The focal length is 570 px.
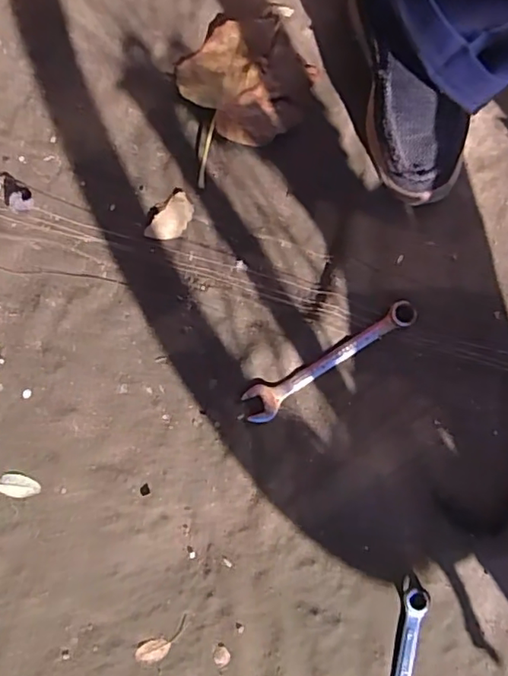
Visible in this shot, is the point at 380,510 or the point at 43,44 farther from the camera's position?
the point at 43,44

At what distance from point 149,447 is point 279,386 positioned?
138mm

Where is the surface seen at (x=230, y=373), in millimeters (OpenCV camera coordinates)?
(-23, 35, 556)

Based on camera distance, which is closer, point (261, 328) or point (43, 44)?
point (261, 328)

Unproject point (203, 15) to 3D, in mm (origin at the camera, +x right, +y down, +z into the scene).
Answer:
(-57, -361, 647)

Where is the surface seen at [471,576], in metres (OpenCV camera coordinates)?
(0.195, 0.216, 0.516)

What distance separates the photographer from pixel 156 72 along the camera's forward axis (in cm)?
64.6

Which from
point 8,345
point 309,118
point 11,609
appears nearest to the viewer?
point 11,609

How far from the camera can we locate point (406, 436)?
55.2cm

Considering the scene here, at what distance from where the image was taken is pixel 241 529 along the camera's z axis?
52.7cm

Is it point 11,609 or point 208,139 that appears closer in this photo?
point 11,609

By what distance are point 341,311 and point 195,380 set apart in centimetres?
15.8

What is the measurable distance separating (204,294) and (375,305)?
172 mm

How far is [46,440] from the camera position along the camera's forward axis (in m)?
0.537

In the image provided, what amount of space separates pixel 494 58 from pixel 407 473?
37.1 centimetres

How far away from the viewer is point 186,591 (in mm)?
519

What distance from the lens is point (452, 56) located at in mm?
501

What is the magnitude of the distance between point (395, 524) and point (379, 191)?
33.6 centimetres

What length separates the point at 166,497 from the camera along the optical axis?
1.762 feet

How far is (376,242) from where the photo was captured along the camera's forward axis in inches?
23.29

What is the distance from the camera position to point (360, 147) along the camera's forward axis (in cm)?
61.7

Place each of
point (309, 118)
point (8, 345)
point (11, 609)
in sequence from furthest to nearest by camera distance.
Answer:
point (309, 118), point (8, 345), point (11, 609)

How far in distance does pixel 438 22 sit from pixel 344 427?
1.197 ft
